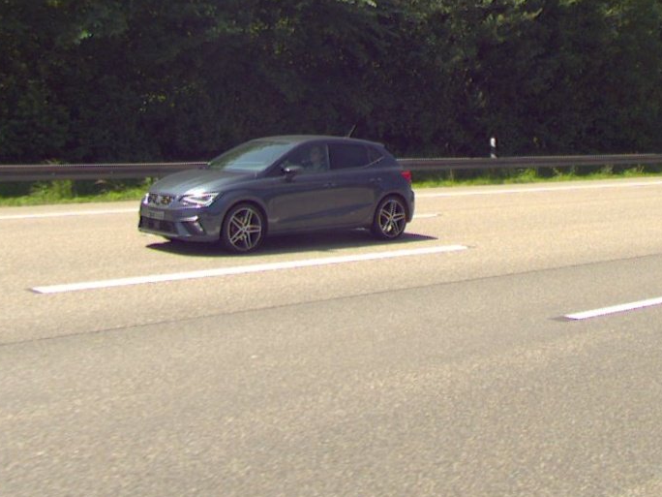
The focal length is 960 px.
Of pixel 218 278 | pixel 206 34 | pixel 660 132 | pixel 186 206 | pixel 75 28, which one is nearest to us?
pixel 218 278

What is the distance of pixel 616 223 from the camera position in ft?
53.0

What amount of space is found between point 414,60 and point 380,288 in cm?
2497

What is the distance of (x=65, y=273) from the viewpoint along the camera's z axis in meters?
10.0

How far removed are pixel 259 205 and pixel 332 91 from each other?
63.1 feet

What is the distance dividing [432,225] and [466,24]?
67.6ft

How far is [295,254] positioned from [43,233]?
13.5 ft

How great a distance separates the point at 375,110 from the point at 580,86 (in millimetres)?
12402

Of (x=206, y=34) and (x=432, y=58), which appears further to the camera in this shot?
(x=432, y=58)

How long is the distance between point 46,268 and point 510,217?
9.03m

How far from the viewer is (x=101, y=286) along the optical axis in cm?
929

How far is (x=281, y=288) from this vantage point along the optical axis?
928 centimetres

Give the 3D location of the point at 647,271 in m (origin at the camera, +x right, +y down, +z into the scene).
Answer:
(3.45, 0.23, 10.54)

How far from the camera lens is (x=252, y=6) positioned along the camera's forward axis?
27.1 m

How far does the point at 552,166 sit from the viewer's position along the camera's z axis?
36.3m

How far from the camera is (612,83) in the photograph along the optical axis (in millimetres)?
41212

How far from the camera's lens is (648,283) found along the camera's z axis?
386 inches

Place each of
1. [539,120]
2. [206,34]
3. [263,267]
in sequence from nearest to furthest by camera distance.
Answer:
[263,267]
[206,34]
[539,120]

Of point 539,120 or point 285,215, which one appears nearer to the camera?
point 285,215

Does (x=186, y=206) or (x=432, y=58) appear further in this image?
(x=432, y=58)

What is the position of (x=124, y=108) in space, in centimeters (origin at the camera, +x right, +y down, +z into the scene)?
(-553, -363, 2553)

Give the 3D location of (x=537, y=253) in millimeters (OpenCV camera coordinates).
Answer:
(2579, 50, 12096)

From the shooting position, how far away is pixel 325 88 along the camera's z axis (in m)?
30.8
